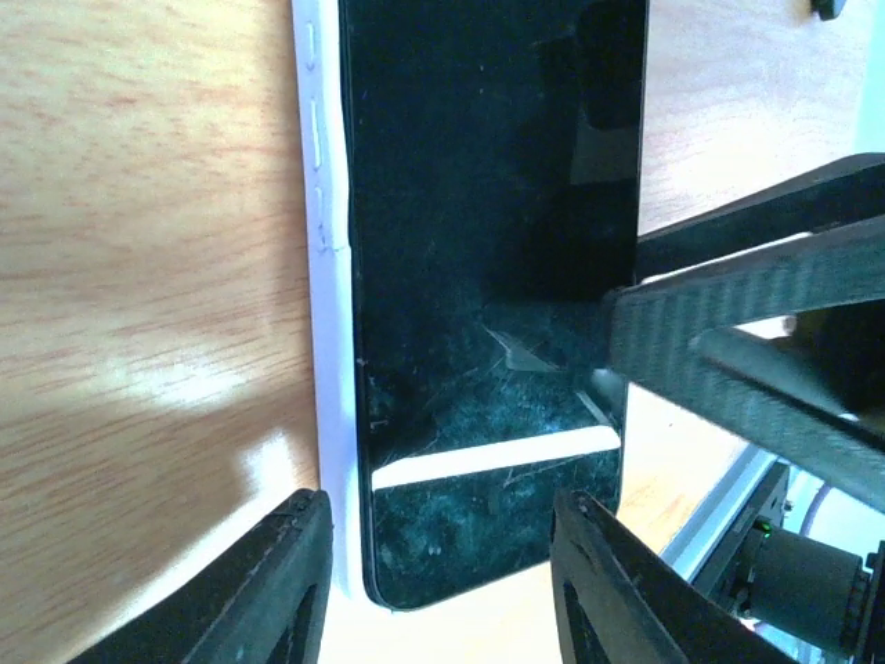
The off-center distance of the white case located at (321,277) from the gripper centerline is 0.02 m left.
Depth aside, aligning with the phone located at (484,277) needs a move of 0.01 m right and 0.03 m up.
